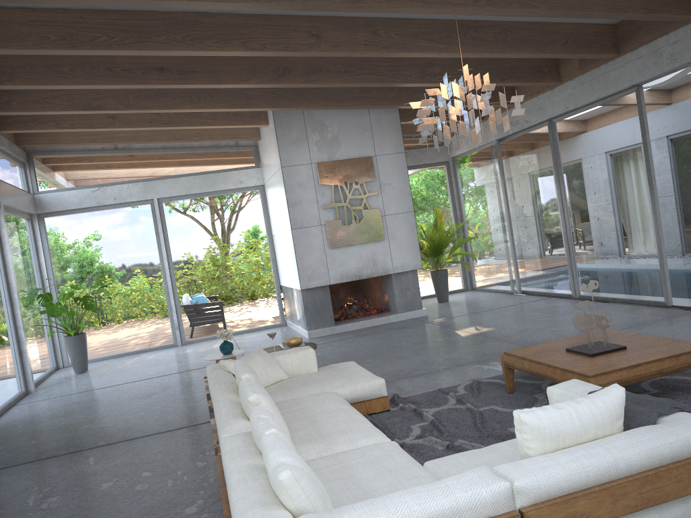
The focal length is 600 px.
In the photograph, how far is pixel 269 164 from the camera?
1021 cm

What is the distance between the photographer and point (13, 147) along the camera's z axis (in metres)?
9.44

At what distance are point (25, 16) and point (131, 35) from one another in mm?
946

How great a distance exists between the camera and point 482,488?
2082 mm

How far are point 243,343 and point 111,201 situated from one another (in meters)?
3.48

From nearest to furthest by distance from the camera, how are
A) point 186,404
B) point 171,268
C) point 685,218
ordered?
point 186,404
point 171,268
point 685,218

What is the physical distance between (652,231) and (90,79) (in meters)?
6.97

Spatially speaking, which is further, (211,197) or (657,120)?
(657,120)

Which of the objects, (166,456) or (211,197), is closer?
(166,456)

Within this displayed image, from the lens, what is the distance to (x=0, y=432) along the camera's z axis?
20.5 ft

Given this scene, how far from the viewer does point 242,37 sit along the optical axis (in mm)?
6108

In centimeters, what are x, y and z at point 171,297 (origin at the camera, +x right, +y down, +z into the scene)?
(-312, 70, 1076)

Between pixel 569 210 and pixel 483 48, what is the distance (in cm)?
325

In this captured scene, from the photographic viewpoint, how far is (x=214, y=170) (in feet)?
36.2

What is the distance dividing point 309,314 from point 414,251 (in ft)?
6.54

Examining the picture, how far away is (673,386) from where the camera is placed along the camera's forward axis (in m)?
4.36

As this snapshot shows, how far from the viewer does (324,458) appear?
3.15 meters

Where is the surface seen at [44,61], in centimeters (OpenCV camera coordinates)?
(-337, -221, 671)

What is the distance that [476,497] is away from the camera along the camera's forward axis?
2061 mm

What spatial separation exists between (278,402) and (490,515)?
2.60 metres

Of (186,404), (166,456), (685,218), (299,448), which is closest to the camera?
(299,448)

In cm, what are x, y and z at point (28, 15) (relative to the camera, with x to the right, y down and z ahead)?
(-297, -228, 560)

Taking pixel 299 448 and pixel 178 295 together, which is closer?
pixel 299 448
